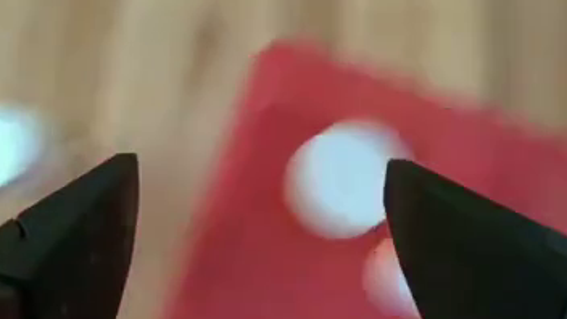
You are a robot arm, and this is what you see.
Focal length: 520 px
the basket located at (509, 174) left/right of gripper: right
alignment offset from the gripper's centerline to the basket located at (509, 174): 0.14 m to the right / 0.07 m down
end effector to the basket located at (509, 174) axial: 0.14 m
